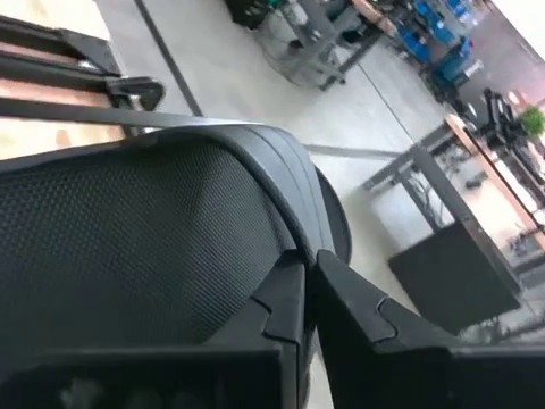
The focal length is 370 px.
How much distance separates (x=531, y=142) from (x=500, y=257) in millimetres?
1012

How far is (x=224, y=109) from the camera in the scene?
7.373 ft

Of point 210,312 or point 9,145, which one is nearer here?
point 210,312

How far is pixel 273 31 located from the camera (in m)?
3.422

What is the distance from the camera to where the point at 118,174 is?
111 millimetres

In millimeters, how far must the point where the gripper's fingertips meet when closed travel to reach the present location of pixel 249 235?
31

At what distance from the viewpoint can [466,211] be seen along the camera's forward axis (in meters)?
2.421

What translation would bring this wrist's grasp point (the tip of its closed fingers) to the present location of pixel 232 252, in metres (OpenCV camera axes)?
(-0.027, -0.001, 0.020)

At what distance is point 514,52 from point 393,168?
311.5cm

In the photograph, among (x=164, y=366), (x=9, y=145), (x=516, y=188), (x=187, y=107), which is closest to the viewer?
(x=164, y=366)

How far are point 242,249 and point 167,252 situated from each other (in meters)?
0.025

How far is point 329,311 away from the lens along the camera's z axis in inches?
3.18

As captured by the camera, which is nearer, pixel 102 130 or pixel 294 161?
pixel 294 161

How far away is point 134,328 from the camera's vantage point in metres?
0.122

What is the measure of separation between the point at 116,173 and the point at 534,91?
5.609m

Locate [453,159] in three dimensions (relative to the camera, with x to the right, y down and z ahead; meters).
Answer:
(1.375, -0.341, 2.762)

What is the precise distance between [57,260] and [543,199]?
2949 mm

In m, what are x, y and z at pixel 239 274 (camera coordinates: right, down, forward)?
(-0.012, 0.024, 0.130)

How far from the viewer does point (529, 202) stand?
2380 millimetres

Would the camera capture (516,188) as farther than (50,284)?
Yes

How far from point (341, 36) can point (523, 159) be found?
1845 mm

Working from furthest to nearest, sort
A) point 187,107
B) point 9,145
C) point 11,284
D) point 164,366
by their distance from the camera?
1. point 187,107
2. point 9,145
3. point 11,284
4. point 164,366

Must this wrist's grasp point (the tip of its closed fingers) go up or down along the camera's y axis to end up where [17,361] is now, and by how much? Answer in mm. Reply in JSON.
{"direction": "down", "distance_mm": 30}

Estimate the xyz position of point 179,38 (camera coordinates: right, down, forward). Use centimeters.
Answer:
(-59.2, -106.4, 235.9)

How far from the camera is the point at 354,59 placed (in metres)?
3.463

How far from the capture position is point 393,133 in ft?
13.727

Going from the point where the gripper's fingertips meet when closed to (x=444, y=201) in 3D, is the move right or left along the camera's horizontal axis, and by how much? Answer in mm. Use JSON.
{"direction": "right", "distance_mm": 1182}
